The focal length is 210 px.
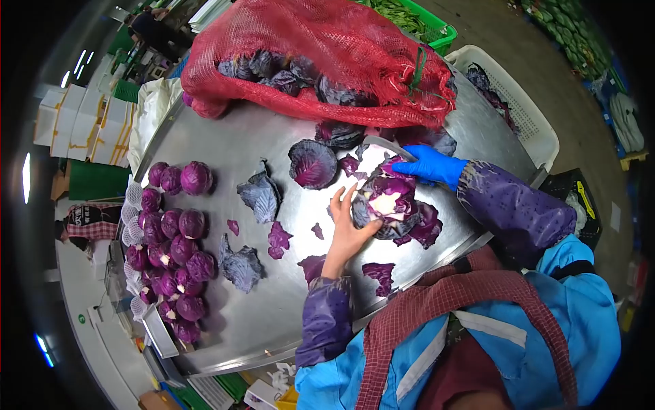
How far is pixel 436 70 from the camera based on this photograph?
1.131 ft

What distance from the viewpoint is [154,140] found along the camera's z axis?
28.12 inches

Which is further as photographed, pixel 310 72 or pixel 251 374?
pixel 251 374

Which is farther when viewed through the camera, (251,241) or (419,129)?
(251,241)

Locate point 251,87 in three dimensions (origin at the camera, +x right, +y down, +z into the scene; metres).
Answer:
(-0.185, -0.272, 0.389)

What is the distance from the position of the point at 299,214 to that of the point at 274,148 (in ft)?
0.647

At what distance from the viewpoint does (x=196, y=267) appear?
0.514 m

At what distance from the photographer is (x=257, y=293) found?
53.9 centimetres

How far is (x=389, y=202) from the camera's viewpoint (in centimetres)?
35.4

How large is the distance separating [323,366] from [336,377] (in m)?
0.024

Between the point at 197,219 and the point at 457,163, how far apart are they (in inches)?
27.19

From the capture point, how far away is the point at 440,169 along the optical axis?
31.0 centimetres

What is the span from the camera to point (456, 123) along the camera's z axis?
420 mm

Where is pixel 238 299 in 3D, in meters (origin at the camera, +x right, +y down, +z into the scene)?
(-0.293, 0.277, 0.559)

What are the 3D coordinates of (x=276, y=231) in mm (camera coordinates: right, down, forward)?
(-147, 57, 521)

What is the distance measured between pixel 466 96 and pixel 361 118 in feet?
1.034

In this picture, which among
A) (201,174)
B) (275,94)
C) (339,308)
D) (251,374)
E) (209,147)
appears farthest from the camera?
(251,374)

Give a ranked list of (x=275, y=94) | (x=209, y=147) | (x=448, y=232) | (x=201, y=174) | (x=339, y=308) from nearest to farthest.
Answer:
(x=339, y=308)
(x=275, y=94)
(x=448, y=232)
(x=201, y=174)
(x=209, y=147)

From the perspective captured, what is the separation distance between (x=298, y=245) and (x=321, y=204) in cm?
11.5

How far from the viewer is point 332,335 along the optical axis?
31.3 centimetres

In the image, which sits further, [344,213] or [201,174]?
[201,174]

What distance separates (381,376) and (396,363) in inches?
0.83

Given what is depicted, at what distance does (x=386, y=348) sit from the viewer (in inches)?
7.89
